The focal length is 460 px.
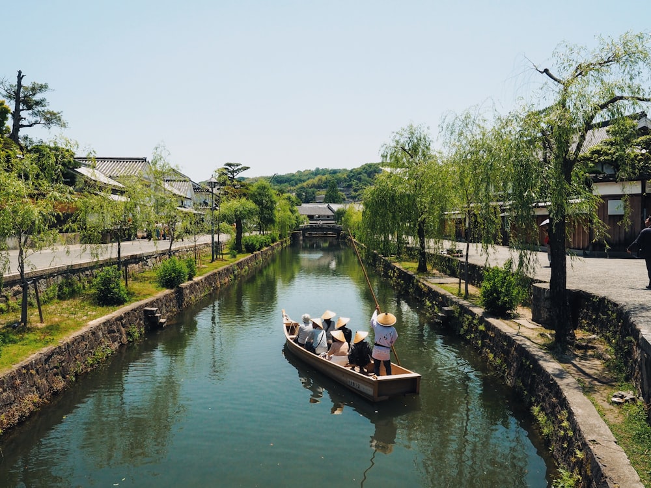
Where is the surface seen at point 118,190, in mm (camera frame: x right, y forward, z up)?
(-9350, 20766, 2430)

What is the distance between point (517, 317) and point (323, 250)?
43198 millimetres

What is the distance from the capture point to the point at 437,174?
2069cm

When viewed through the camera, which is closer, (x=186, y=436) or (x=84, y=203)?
(x=186, y=436)

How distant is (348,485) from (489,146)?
8744 mm

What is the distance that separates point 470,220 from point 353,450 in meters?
12.2

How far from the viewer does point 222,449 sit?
830 centimetres

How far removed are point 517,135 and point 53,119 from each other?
108ft

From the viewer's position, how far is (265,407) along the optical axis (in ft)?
33.2

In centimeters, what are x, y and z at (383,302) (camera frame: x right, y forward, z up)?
(275, 2166, -275)

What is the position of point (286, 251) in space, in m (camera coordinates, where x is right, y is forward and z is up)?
(-4.51, 53.41, -0.87)

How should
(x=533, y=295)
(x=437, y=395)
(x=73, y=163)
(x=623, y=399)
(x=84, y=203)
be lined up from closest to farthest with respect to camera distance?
1. (x=623, y=399)
2. (x=437, y=395)
3. (x=533, y=295)
4. (x=84, y=203)
5. (x=73, y=163)

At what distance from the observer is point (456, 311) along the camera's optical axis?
52.1ft

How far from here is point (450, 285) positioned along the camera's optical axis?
1969 cm

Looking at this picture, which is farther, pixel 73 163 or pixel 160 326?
pixel 73 163

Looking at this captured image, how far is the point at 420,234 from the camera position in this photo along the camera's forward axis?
23828 mm

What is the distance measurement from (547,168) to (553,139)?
75cm

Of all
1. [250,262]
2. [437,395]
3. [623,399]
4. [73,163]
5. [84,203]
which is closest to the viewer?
[623,399]

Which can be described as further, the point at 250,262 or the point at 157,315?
the point at 250,262

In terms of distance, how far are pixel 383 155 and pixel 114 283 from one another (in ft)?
53.7

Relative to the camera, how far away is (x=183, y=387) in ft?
37.2

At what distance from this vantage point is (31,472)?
753cm

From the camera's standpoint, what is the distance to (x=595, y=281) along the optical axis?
13.5 meters
